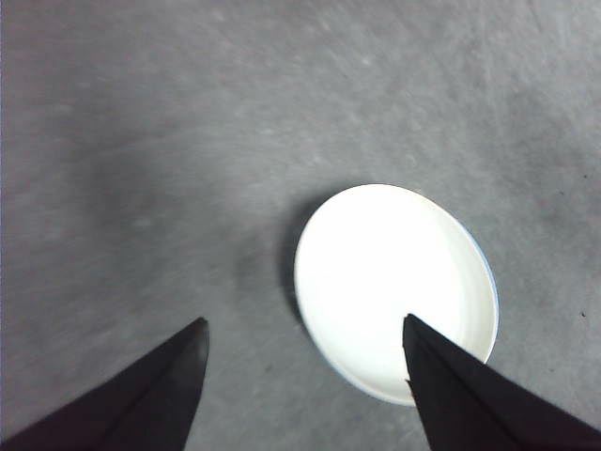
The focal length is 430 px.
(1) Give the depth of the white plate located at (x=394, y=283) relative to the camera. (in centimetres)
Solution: 41.9 centimetres
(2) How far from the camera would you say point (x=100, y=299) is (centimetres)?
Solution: 35.1 centimetres
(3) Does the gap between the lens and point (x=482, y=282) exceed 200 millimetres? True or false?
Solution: True
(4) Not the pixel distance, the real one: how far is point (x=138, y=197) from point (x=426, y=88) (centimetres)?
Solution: 36.7 centimetres
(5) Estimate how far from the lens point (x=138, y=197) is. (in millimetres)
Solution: 392 millimetres
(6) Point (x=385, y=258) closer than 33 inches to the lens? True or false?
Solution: True
